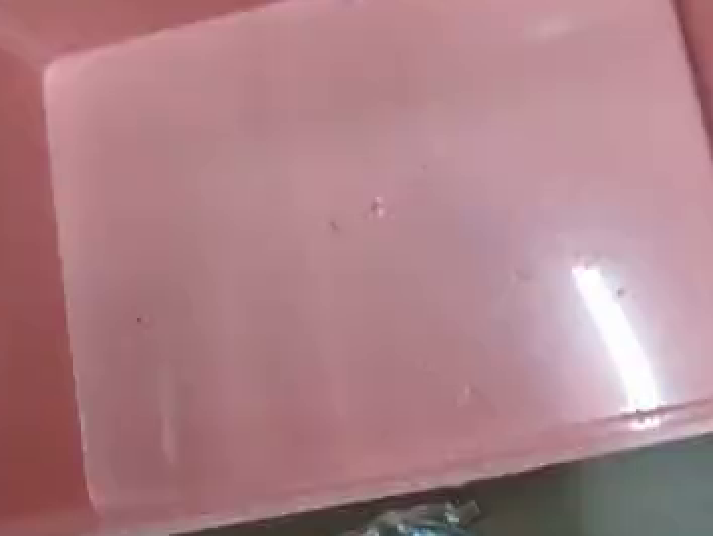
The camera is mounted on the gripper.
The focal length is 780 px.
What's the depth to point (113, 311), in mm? 371 mm
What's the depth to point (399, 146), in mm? 355 mm
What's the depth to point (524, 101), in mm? 346 mm
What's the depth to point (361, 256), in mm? 348 mm
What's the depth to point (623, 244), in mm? 321 mm
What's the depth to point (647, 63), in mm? 336 mm
